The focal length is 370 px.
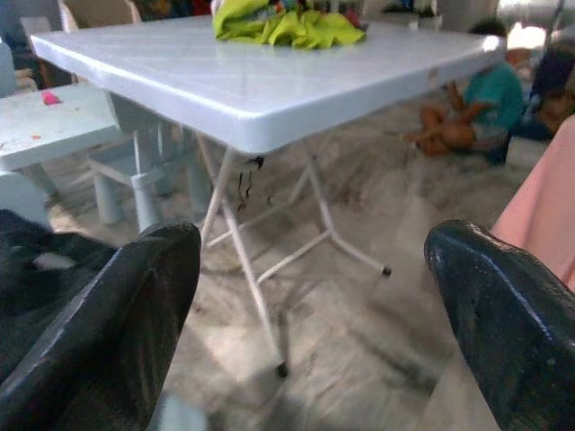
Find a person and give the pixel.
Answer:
(467, 111)

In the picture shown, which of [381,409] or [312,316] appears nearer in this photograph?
[381,409]

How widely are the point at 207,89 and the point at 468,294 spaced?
45.0cm

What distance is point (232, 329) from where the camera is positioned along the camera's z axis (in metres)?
1.08

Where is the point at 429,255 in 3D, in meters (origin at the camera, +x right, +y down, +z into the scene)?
(0.038, 0.011, 0.097)

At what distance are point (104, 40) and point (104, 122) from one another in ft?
1.30

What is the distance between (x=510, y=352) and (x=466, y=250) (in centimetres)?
2.2

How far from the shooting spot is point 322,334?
3.508 feet

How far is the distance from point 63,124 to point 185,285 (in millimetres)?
1255

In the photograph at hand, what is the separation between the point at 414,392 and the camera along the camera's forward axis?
0.93 m

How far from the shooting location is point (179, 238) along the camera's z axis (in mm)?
82

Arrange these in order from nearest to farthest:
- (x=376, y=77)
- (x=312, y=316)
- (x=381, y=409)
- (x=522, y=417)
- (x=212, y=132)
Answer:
(x=522, y=417)
(x=212, y=132)
(x=376, y=77)
(x=381, y=409)
(x=312, y=316)

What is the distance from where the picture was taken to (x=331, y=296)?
118.8 cm

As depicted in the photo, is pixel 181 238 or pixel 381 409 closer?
pixel 181 238

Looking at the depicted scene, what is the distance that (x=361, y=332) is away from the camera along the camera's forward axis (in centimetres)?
107.5

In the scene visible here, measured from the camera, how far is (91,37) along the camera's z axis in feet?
2.69

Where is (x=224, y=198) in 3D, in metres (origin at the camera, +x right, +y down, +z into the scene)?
(-0.154, -0.037, 0.857)

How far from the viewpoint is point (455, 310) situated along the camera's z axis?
3.39 inches
